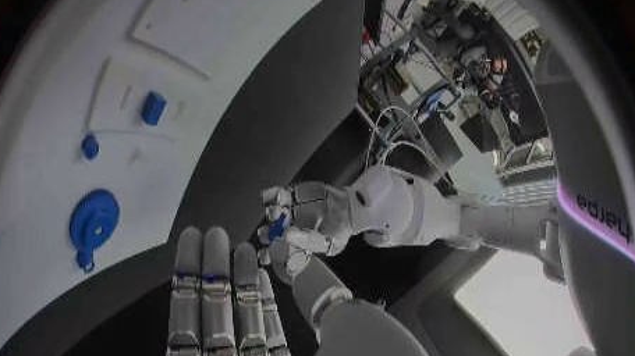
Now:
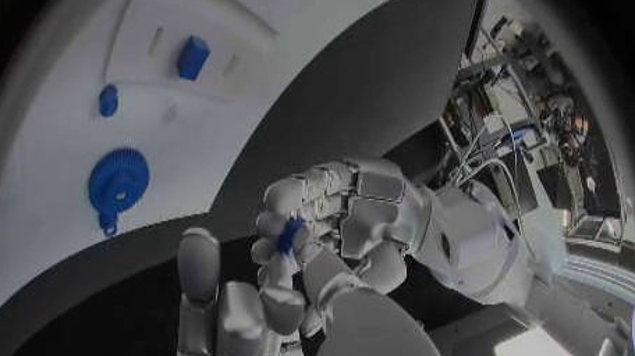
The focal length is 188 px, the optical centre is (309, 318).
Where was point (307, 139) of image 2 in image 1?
[242, 157]
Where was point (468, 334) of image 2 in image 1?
[427, 293]
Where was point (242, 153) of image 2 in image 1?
[192, 180]
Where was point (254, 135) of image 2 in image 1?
[199, 163]
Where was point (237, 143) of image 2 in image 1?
[187, 173]
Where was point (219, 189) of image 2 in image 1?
[175, 218]
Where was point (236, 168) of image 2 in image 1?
[187, 195]
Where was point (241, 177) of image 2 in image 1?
[192, 203]
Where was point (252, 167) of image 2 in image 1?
[200, 192]
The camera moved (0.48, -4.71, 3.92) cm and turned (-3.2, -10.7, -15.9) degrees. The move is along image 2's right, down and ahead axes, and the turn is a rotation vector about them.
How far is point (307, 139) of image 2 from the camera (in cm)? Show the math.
Match in image 1: (242, 157)
Lens distortion: too large to triangulate
Depth by eye: about 25.8 cm
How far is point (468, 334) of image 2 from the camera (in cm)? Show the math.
Match in image 1: (427, 293)
Lens distortion: too large to triangulate
Depth by eye: about 226.8 cm
